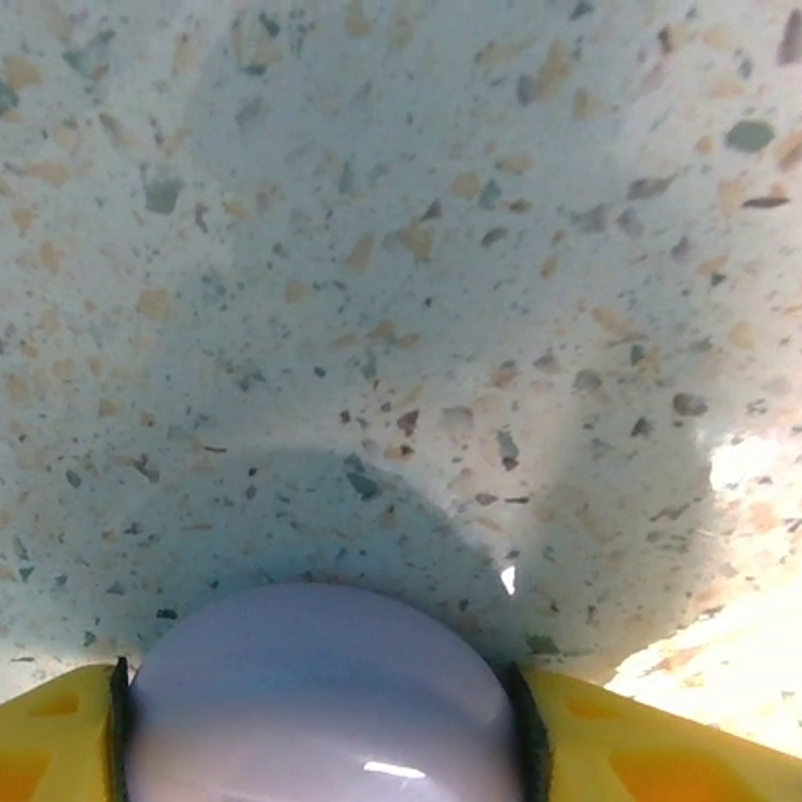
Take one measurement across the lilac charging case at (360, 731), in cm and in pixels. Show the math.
True size ≈ 4.3 cm
Opposite edges: (132, 731), (513, 731)
Size in pixels = 513 - 132 = 381 px
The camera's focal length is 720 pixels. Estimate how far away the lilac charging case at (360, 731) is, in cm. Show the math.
Depth = focal length * true size / size in pixels = 720 * 4.3 / 381 = 8.1 cm
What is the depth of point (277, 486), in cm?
8.3
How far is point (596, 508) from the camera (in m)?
0.077
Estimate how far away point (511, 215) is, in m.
0.064
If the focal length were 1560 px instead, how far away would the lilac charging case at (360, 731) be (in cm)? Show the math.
Depth = focal length * true size / size in pixels = 1560 * 4.3 / 381 = 17.6 cm
